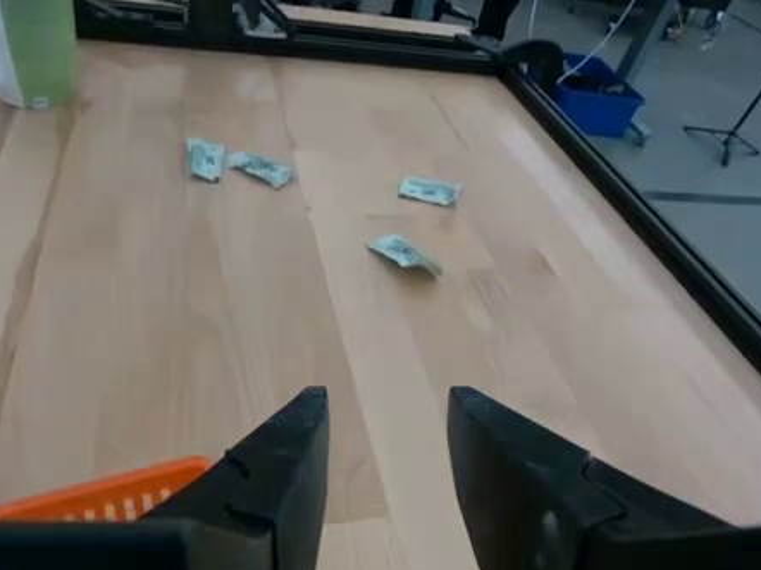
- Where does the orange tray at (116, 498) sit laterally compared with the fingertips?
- That's 3.6 in left.
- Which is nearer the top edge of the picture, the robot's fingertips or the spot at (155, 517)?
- The robot's fingertips are nearer the top of the picture than the spot at (155, 517).
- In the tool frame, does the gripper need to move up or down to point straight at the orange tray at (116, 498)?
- You'd move down.
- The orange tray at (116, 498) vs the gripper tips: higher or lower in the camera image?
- The orange tray at (116, 498) is lower in the camera image.
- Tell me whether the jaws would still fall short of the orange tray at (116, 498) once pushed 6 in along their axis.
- no
